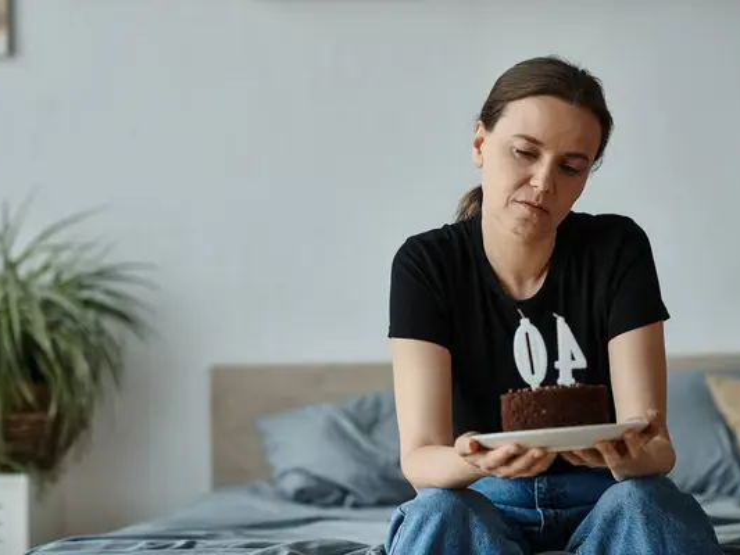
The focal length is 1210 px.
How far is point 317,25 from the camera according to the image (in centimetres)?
360

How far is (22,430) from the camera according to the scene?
10.7 ft

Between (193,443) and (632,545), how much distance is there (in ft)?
7.20

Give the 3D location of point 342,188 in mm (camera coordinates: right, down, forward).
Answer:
(-82, -265, 3580)

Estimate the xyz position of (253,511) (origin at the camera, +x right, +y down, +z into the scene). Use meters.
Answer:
(-0.28, 0.56, 2.91)

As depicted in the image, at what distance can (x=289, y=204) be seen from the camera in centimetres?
358

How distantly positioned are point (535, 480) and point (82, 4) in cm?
247

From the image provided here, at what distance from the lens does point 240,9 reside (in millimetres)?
3627

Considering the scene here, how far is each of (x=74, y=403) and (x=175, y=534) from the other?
1.02 metres

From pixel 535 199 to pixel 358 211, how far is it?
73.0 inches

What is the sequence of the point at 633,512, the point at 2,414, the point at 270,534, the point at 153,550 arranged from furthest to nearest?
the point at 2,414 > the point at 270,534 > the point at 153,550 > the point at 633,512

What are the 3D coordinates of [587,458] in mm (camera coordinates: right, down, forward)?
(275, 228, 1524)

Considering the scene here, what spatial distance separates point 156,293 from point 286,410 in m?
0.53

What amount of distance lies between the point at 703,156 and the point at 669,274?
1.17 feet

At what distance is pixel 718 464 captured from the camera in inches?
116

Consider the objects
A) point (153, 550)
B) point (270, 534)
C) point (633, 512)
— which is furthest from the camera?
point (270, 534)

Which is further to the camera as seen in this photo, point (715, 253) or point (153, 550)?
point (715, 253)

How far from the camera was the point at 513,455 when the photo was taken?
146cm

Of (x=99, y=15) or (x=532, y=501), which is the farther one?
(x=99, y=15)

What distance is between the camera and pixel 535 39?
3566 millimetres

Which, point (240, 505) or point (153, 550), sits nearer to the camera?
point (153, 550)

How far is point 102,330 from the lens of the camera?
139 inches

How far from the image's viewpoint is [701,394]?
311 cm
